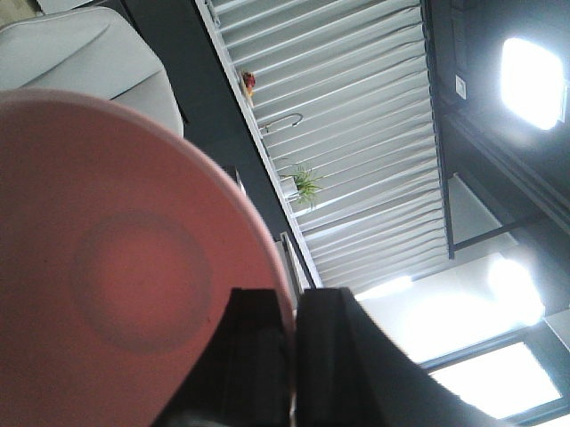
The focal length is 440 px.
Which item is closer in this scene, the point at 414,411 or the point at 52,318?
the point at 414,411

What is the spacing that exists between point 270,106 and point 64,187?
3472 mm

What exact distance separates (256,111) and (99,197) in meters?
3.46

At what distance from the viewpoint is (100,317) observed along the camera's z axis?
177 mm

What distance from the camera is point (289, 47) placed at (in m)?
3.33

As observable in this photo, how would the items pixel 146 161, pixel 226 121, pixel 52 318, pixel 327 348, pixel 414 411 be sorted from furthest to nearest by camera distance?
pixel 226 121
pixel 52 318
pixel 146 161
pixel 327 348
pixel 414 411

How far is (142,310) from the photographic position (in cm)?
17.4

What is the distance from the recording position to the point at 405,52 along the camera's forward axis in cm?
362.7

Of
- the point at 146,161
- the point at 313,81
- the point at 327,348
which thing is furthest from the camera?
the point at 313,81

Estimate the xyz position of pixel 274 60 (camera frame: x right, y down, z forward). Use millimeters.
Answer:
(-57, -1085, 3352)

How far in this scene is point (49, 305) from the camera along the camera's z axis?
173 mm

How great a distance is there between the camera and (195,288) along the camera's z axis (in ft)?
0.56

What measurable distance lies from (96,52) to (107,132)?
34.07 inches

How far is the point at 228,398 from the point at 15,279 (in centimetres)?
12.6

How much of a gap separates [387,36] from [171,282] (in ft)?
12.21

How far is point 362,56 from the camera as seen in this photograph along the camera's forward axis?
3537mm

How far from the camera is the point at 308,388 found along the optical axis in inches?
3.32

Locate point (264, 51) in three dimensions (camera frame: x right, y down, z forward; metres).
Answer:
(-0.135, -1.126, 3.258)

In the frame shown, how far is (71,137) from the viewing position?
0.14 metres

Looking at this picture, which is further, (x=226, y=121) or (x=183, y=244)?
(x=226, y=121)

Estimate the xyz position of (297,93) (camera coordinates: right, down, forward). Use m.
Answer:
(0.119, -0.883, 3.544)

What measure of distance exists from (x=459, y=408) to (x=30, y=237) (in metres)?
0.16
